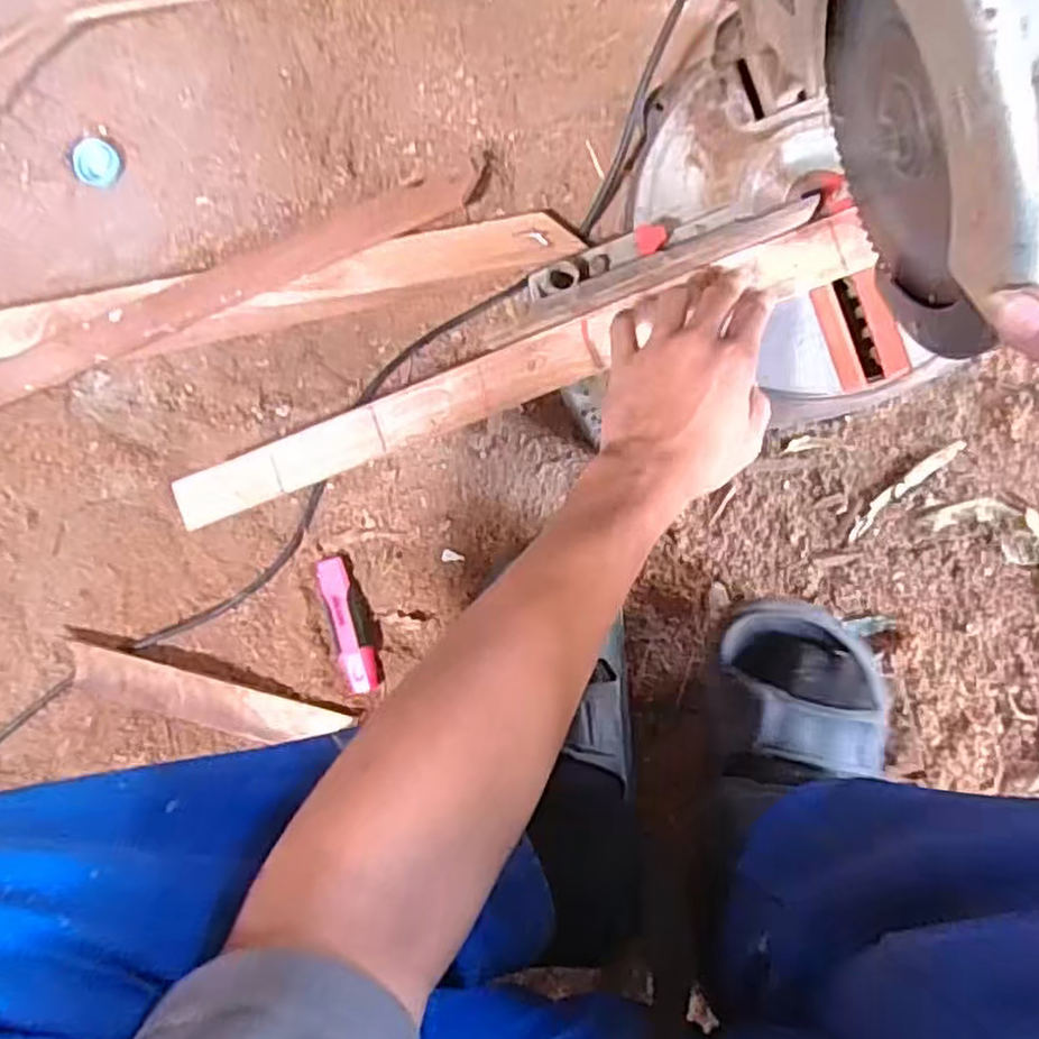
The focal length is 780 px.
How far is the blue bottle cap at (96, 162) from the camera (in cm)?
58.5
